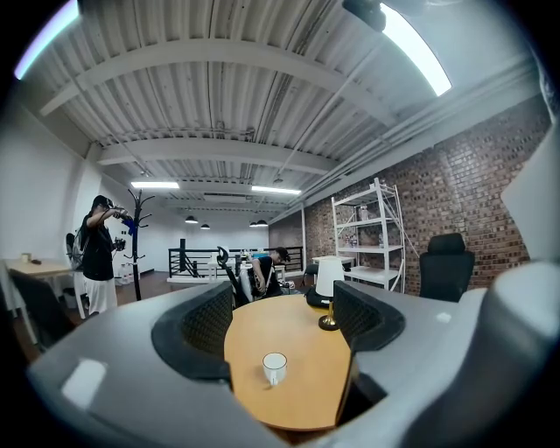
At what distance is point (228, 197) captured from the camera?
161.14 inches

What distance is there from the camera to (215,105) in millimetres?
1314

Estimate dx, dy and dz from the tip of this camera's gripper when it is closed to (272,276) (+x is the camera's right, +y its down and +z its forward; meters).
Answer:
(-0.111, 0.624, 1.423)

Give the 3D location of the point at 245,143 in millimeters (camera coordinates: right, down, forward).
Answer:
(-625, -1351, 2087)

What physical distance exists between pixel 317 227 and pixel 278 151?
2.48m

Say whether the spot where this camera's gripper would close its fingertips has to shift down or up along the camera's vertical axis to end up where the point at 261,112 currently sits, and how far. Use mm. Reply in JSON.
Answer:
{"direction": "up", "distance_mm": 1585}

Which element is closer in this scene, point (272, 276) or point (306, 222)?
point (272, 276)

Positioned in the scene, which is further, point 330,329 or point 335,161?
point 335,161

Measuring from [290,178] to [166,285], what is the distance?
4508mm

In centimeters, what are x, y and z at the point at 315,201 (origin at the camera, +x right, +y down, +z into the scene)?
(106.8, -59.0, 399.8)

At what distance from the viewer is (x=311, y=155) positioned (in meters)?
2.51

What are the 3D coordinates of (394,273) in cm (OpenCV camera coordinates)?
(168.9, 79.1, 153.4)

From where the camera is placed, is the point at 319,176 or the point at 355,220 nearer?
the point at 355,220

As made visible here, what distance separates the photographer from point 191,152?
1.78 meters

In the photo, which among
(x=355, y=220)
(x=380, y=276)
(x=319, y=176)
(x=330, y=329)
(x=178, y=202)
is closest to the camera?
(x=330, y=329)

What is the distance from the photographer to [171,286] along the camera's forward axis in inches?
103.47

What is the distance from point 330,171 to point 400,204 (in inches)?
56.81

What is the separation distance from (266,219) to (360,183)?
13.345 ft

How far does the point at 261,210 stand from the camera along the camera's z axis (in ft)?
17.13

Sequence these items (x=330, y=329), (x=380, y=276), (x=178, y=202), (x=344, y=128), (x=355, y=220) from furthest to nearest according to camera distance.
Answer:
(x=178, y=202), (x=355, y=220), (x=344, y=128), (x=380, y=276), (x=330, y=329)

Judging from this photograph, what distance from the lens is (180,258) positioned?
147.96 inches

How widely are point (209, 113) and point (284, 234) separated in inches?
200.07

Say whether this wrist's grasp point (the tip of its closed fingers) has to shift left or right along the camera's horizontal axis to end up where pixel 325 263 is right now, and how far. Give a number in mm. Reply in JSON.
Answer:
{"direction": "right", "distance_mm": 211}

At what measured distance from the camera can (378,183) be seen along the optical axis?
149.5 cm

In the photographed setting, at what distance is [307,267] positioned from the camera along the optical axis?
225.4 centimetres

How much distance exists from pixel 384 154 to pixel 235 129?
8.522ft

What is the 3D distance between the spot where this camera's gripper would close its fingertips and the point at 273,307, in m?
0.93
